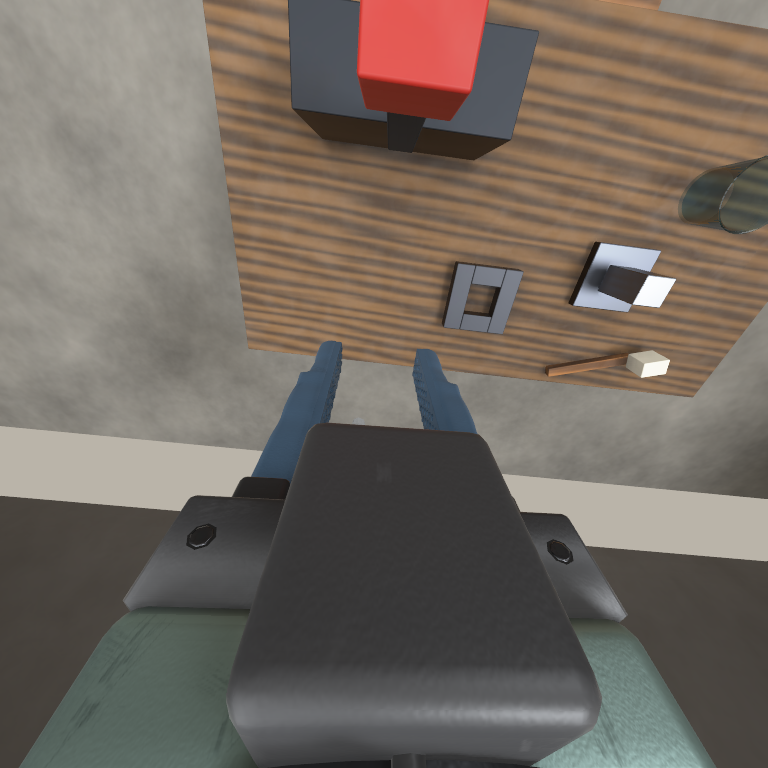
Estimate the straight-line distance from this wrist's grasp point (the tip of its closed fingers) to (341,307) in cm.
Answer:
50.4

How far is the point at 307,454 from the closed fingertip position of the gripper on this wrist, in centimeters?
12.7

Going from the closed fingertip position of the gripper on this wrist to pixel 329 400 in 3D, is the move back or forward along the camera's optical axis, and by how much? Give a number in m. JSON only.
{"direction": "back", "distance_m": 0.048}

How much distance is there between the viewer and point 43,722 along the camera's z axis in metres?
1.31

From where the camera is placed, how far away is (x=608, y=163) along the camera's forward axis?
506 mm

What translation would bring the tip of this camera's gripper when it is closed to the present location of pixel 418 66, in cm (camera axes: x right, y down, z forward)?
(1.8, -12.3, -3.9)

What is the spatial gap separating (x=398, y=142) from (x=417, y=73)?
8.44 inches

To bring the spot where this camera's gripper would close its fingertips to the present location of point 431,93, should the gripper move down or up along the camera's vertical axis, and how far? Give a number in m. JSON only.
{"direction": "up", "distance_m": 0.121}

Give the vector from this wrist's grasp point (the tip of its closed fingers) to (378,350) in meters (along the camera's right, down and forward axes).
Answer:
(-0.010, -0.064, 0.523)

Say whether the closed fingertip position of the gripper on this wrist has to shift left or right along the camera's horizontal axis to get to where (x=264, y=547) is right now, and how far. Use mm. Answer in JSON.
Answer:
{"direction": "left", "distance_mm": 18}

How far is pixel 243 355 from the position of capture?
5.083 ft

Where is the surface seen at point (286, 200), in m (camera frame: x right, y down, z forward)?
(-0.178, -0.335, 0.541)

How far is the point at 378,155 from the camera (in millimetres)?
505

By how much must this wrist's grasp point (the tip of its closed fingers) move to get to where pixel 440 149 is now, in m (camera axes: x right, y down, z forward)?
(0.089, -0.343, 0.285)

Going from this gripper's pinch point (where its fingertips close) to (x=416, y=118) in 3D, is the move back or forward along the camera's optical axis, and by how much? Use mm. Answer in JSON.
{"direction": "forward", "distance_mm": 53}

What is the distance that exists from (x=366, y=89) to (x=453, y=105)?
4.4 cm

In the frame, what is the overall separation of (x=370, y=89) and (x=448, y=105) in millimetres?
40

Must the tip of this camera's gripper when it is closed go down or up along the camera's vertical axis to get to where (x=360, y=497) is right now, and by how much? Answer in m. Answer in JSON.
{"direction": "down", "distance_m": 0.029}

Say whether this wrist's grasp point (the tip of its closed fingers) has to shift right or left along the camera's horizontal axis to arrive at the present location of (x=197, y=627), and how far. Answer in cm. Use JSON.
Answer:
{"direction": "left", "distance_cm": 2.3}

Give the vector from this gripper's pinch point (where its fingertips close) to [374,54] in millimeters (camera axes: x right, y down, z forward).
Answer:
(-1, -127, -41)
